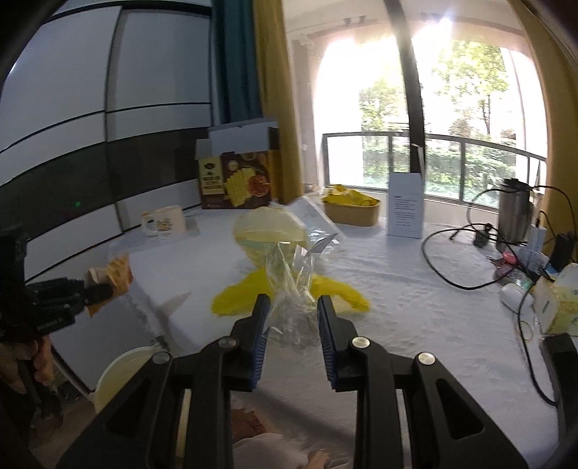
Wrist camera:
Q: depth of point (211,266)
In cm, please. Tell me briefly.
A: Somewhere near 42.1 cm.
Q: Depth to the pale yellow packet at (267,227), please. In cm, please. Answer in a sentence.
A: It's about 27.4 cm away.
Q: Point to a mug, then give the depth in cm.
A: (166,220), 57.0 cm
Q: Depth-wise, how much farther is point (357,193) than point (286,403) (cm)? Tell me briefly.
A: 45.0 cm behind.
